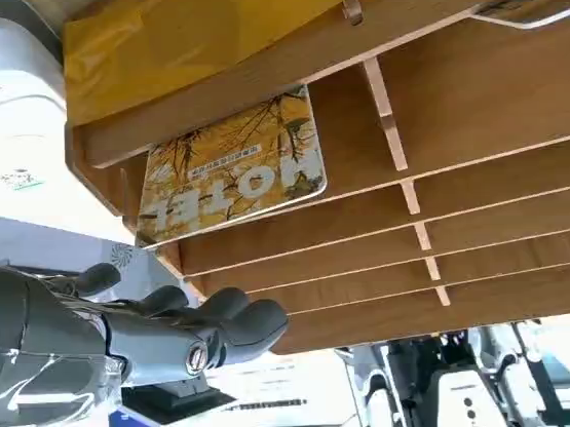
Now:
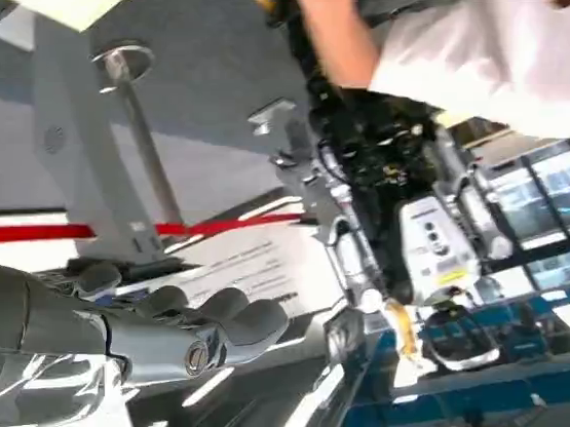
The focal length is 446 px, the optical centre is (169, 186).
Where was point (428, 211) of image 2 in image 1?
[468, 386]
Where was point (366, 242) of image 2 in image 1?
[399, 402]
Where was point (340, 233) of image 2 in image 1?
[374, 387]
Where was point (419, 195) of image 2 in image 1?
[460, 366]
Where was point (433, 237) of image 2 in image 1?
[471, 415]
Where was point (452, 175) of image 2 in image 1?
[497, 349]
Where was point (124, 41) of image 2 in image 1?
hidden
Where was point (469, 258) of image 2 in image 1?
out of view
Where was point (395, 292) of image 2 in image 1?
out of view
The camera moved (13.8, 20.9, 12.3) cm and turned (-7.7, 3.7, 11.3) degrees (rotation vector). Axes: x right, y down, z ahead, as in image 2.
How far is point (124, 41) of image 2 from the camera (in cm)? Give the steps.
Match in image 1: hidden, so can't triangulate
Depth by eye ≈ 207.0 cm
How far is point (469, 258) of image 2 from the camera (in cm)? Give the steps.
Match in image 1: out of view, so can't triangulate
Depth by eye ≈ 169.0 cm
